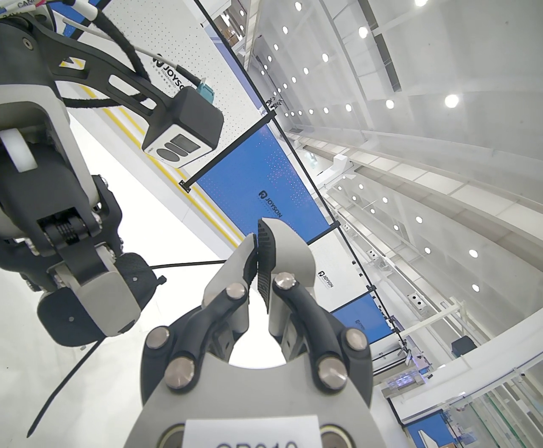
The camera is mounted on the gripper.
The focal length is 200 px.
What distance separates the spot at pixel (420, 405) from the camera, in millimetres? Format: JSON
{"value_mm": 3384}
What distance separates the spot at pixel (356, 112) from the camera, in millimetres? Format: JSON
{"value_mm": 4993}
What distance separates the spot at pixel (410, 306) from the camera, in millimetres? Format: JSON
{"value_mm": 4448}
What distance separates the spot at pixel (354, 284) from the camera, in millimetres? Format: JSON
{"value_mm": 2796}
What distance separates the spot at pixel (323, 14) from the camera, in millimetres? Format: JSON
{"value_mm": 3837}
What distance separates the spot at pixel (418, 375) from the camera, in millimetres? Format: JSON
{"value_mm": 3636}
